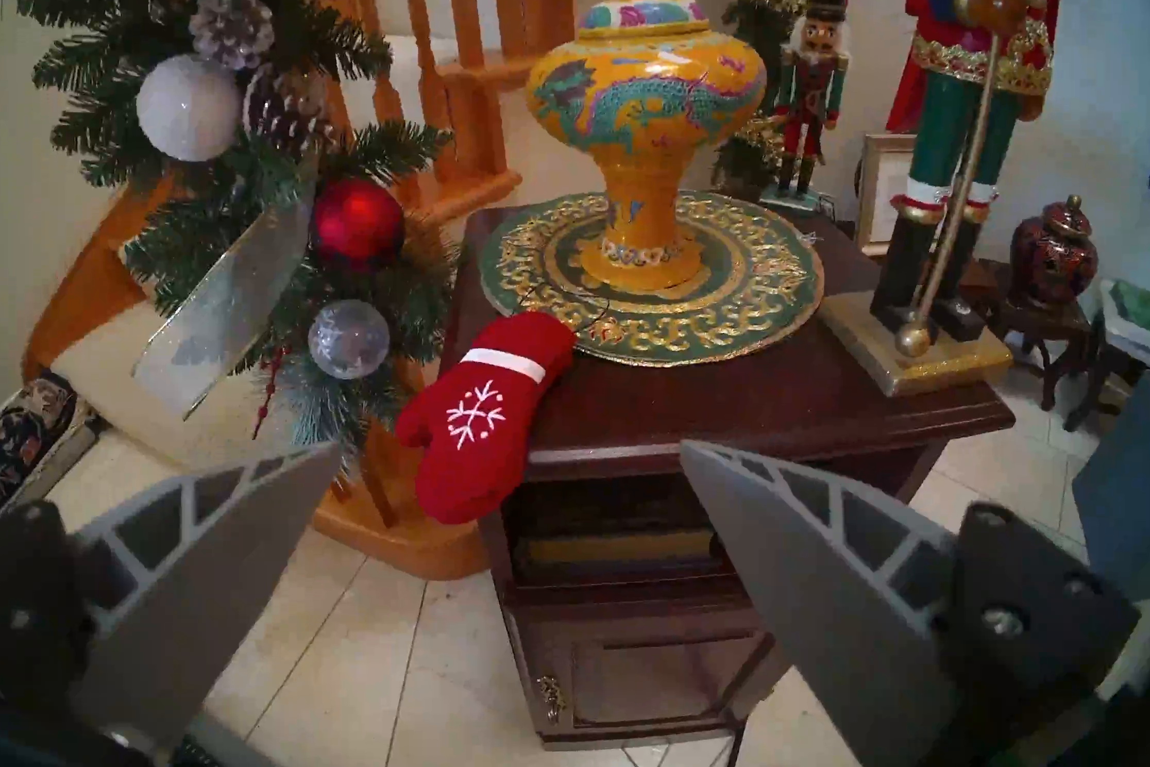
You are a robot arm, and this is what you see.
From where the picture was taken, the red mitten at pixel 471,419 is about 24 cm away.
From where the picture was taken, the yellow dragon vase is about 25 cm away.
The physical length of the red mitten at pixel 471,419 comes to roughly 12 cm.
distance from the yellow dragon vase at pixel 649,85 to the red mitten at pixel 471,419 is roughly 19 cm
